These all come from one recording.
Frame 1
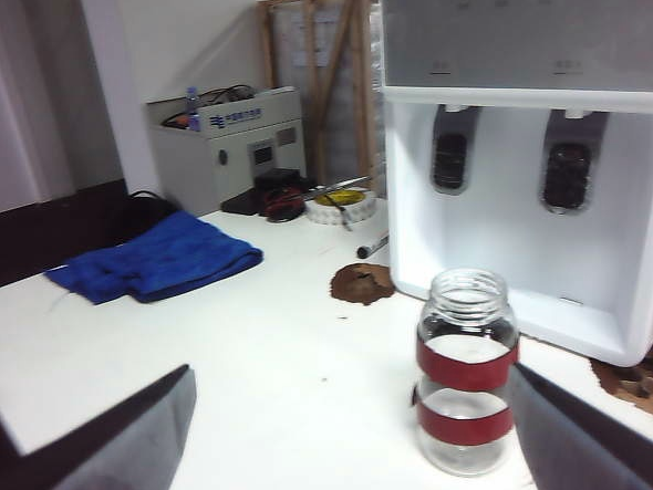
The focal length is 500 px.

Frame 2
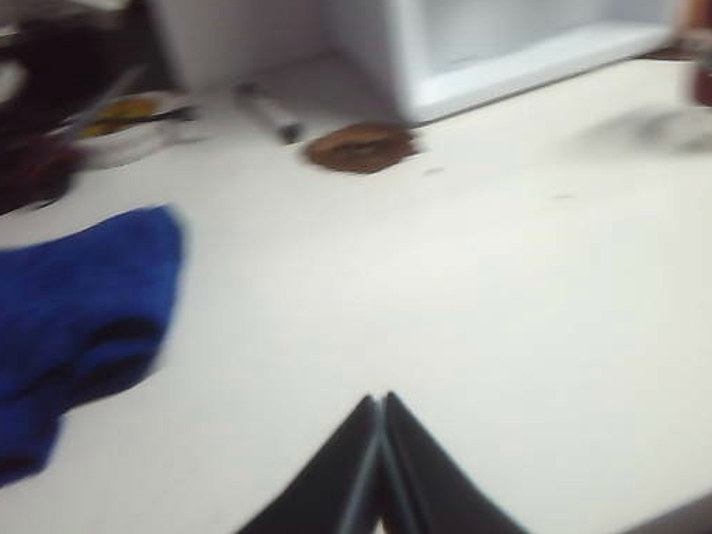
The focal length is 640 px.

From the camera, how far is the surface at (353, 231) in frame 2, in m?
0.43
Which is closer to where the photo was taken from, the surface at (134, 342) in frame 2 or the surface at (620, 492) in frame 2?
surface at (620, 492) in frame 2
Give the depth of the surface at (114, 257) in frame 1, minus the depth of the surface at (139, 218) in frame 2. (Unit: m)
0.23
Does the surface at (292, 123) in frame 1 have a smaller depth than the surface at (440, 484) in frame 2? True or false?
false
